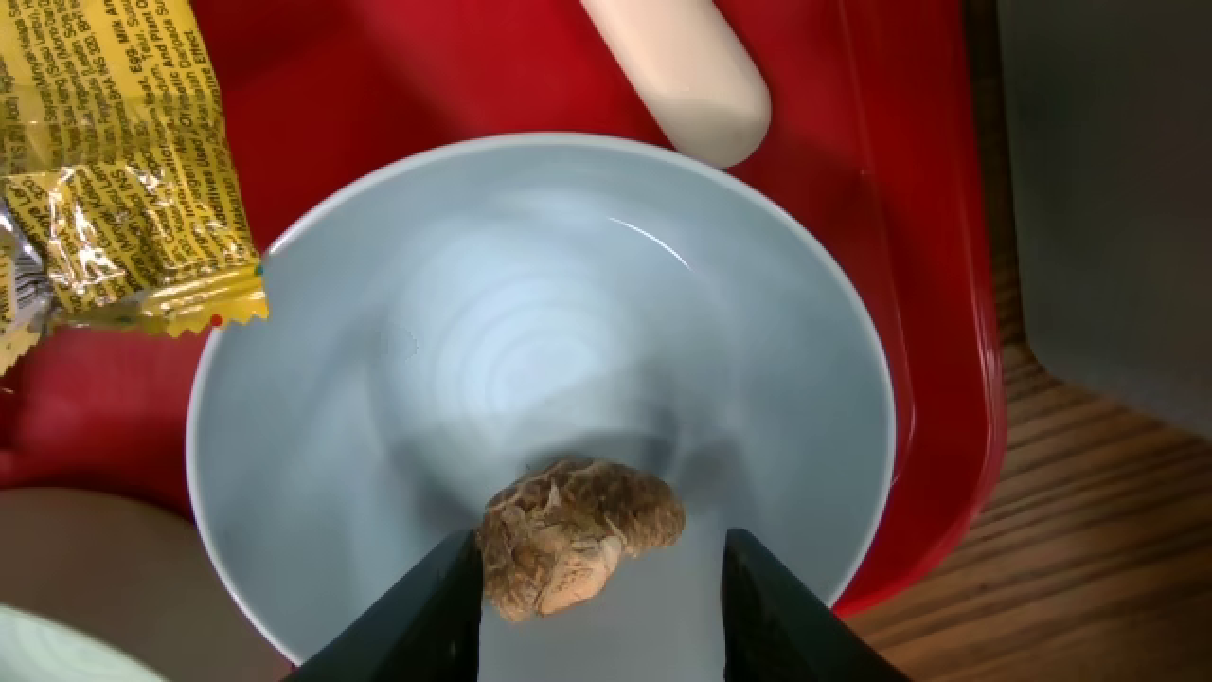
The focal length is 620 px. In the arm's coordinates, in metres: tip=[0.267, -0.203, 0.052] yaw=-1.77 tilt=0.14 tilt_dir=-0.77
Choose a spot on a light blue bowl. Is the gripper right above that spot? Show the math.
Light blue bowl: at (550, 296)
Where the gripper would land: (584, 400)
Gap right in the picture: about -0.008 m
Gap up in the picture: about 0.026 m
Picture right, in the arm's axes = (cos(yaw), sin(yaw)) = (cos(-1.77), sin(-1.77)) = (-0.198, -0.980)
Picture up, in the arm's axes = (-sin(yaw), cos(yaw)) = (0.980, -0.198)
Move = gap right * picture right + gap up * picture up = -0.008 * (-0.198, -0.980) + 0.026 * (0.980, -0.198) = (0.027, 0.003) m
New position = tip + move = (0.267, -0.203) + (0.027, 0.003) = (0.294, -0.200) m
Distance to move = sqrt(0.027^2 + 0.003^2) = 0.027 m
Lined up (within 0.02 m)? 0.027 >= 0.02, so no
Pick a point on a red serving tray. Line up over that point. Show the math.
Red serving tray: at (364, 82)
Where the gripper would land: (584, 400)
Gap right in the picture: about -0.044 m
Gap up in the picture: about 0.072 m
Picture right, in the arm's axes = (cos(yaw), sin(yaw)) = (cos(-1.77), sin(-1.77)) = (-0.198, -0.980)
Picture up, in the arm's axes = (-sin(yaw), cos(yaw)) = (0.980, -0.198)
Move = gap right * picture right + gap up * picture up = -0.044 * (-0.198, -0.980) + 0.072 * (0.980, -0.198) = (0.079, 0.029) m
New position = tip + move = (0.267, -0.203) + (0.079, 0.029) = (0.346, -0.174) m
Distance to move = sqrt(0.079^2 + 0.029^2) = 0.084 m
Lined up before moving (within 0.02 m)? 0.084 >= 0.02, so no
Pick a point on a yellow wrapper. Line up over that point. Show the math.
Yellow wrapper: at (120, 190)
Where the gripper would land: (584, 400)
Gap right in the picture: about -0.063 m
Gap up in the picture: about 0.055 m
Picture right, in the arm's axes = (cos(yaw), sin(yaw)) = (cos(-1.77), sin(-1.77)) = (-0.198, -0.980)
Picture up, in the arm's axes = (-sin(yaw), cos(yaw)) = (0.980, -0.198)
Move = gap right * picture right + gap up * picture up = -0.063 * (-0.198, -0.980) + 0.055 * (0.980, -0.198) = (0.066, 0.051) m
New position = tip + move = (0.267, -0.203) + (0.066, 0.051) = (0.333, -0.152) m
Distance to move = sqrt(0.066^2 + 0.051^2) = 0.083 m
Lined up before moving (within 0.02 m)? 0.083 >= 0.02, so no
